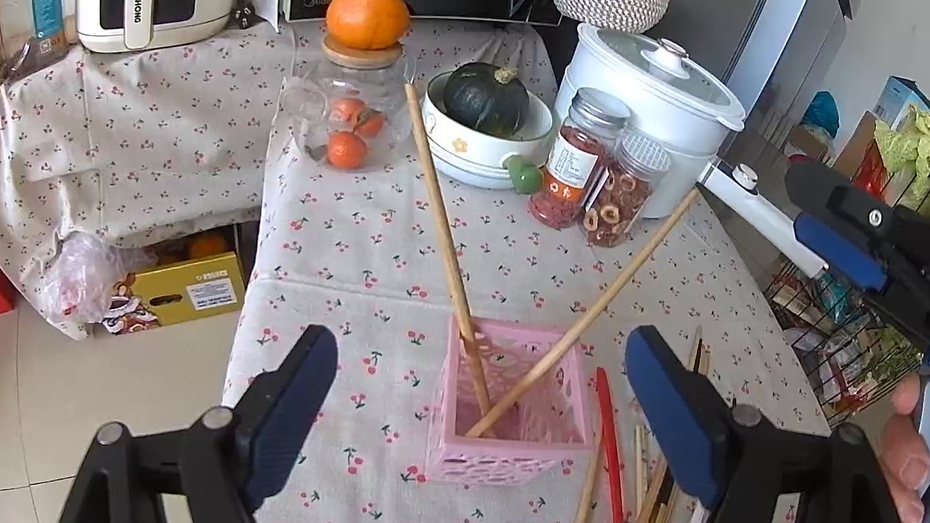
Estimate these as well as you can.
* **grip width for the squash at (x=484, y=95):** 4 in
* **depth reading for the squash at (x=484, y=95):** 17 in
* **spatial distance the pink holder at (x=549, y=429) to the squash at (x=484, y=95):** 13 in
